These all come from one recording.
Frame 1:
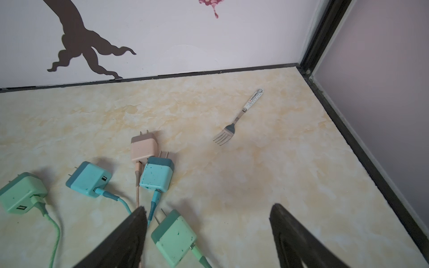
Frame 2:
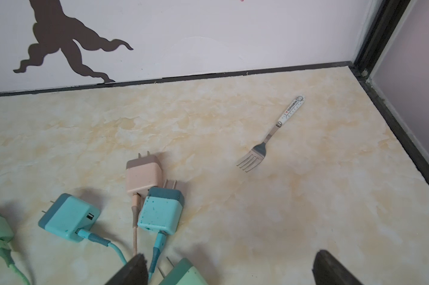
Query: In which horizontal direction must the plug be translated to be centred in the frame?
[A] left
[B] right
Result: [B]
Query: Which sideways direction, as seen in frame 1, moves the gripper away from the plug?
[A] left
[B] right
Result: [B]
